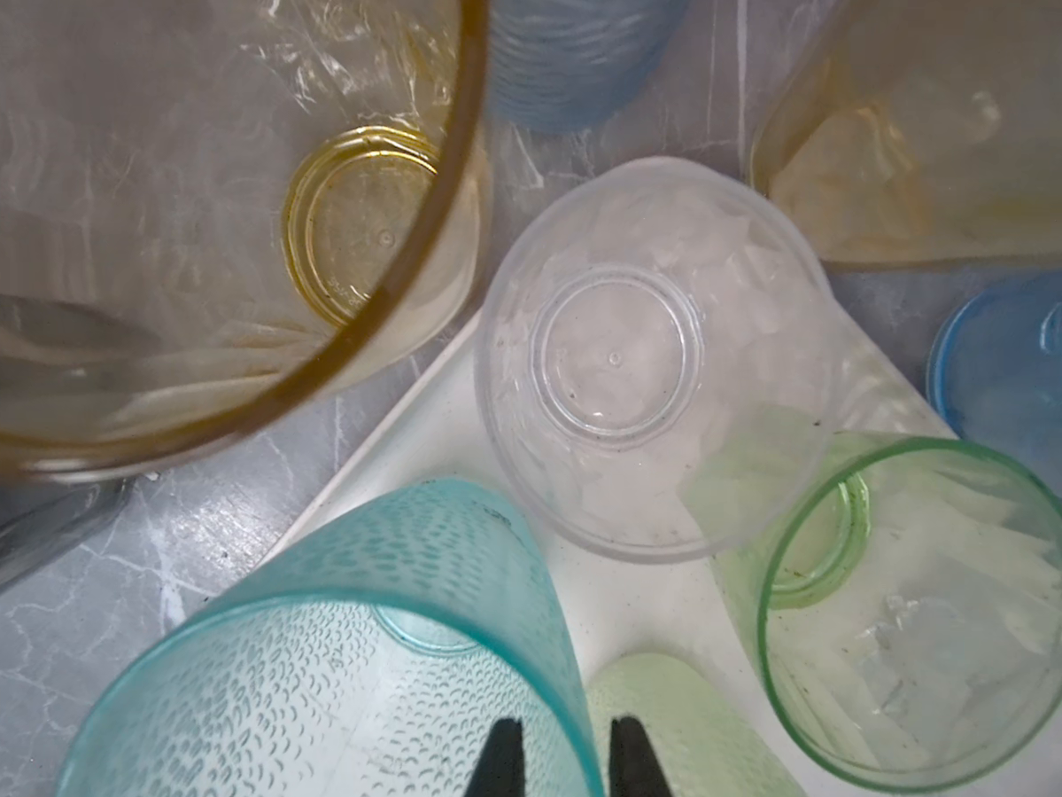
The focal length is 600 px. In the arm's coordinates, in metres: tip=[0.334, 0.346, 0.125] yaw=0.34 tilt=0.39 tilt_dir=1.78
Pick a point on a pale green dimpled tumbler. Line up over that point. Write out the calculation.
Pale green dimpled tumbler: at (274, 755)
Spot straight below the gripper: (553, 541)
Offset right in the picture ≈ -0.061 m
Offset up in the picture ≈ -0.022 m
Picture right, in the arm's axes = (cos(yaw), sin(yaw)) = (cos(0.34), sin(0.34)) = (0.943, 0.333)
Picture up, in the arm's axes = (-sin(yaw), cos(yaw)) = (-0.333, 0.943)
Move = offset right · picture right + offset up · picture up = -0.061 · (0.943, 0.333) + (-0.022) · (-0.333, 0.943) = (-0.050, -0.041) m
New position = tip + move = (0.334, 0.346) + (-0.050, -0.041) = (0.284, 0.305) m
Length of the move = √((-0.050)² + (-0.041)²) = 0.065 m
Lined up already (within 0.02 m)? 0.065 ≥ 0.02, so no
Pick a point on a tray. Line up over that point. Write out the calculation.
Tray: at (634, 608)
Spot straight below the gripper: (553, 541)
Offset right in the picture ≈ 0.028 m
Offset up in the picture ≈ -0.023 m
Picture right, in the arm's axes = (cos(yaw), sin(yaw)) = (cos(0.34), sin(0.34)) = (0.943, 0.333)
Picture up, in the arm's axes = (-sin(yaw), cos(yaw)) = (-0.333, 0.943)
Move = offset right · picture right + offset up · picture up = 0.028 · (0.943, 0.333) + (-0.023) · (-0.333, 0.943) = (0.034, -0.012) m
New position = tip + move = (0.334, 0.346) + (0.034, -0.012) = (0.368, 0.334) m
Length of the move = √(0.034² + (-0.012)²) = 0.036 m
Lined up already (within 0.02 m)? 0.036 ≥ 0.02, so no
